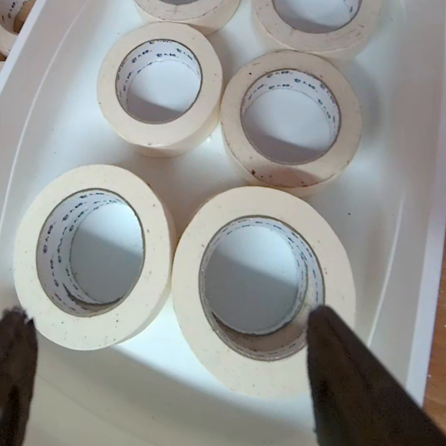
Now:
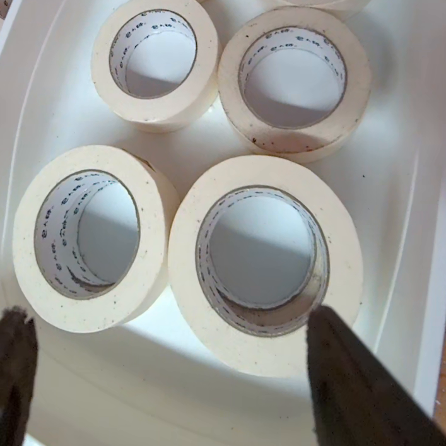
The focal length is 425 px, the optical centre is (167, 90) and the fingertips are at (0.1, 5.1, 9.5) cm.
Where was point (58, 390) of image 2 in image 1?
[48, 409]
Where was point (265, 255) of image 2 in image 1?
[256, 283]
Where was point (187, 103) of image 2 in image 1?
[190, 131]
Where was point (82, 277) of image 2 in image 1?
[76, 295]
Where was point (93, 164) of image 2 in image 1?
[100, 183]
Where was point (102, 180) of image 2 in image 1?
[104, 200]
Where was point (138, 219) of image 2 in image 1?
[143, 240]
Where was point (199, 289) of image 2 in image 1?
[201, 311]
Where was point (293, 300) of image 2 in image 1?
[283, 328]
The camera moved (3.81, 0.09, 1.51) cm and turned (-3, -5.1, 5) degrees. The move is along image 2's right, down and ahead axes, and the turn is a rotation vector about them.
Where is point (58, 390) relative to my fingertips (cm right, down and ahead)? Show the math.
In image 1: (48, 409)
Lens distortion: small
With the camera's turn undone = (48, 409) rotated by (3, 5.1, -5) degrees = (117, 377)
Shift in x = 117 − 58 = 59 px
Pixels from centre = 117 − 167 = -50 px
Depth = (focal length × move right − pixels from centre × move ahead) ÷ shift = (425 × 3.81 − (-50) × 1.51) ÷ 59 = (1619.25 − (-75.5)) ÷ 59 = 1694.75 ÷ 59 = 28.7 cm
Right of the camera ≈ -7.4 cm
Down from the camera ≈ 18.9 cm
Offset = (right, down, depth) − fingertips = (-7.4, 18.9, 28.7) − (0.1, 5.1, 9.5) = (-7.5, 13.8, 19.2) cm
Would the fingertips close on that exact spot? no
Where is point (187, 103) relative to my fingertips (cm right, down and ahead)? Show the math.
In image 1: (190, 131)
Lens distortion: small
With the camera's turn undone = (190, 131) rotated by (3, 5.1, -5) degrees = (231, 105)
Shift in x = 231 − 187 = 44 px
Pixels from centre = 231 − 167 = 64 px
Depth = (focal length × move right − pixels from centre × move ahead) ÷ shift = (425 × 3.81 − 64 × 1.51) ÷ 44 = (1619.25 − 96.64) ÷ 44 = 1522.61 ÷ 44 = 34.6 cm
Right of the camera ≈ 1.6 cm
Down from the camera ≈ 0.9 cm
Offset = (right, down, depth) − fingertips = (1.6, 0.9, 34.6) − (0.1, 5.1, 9.5) = (1.5, -4.2, 25.1) cm
Would the fingertips close on that exact spot? no
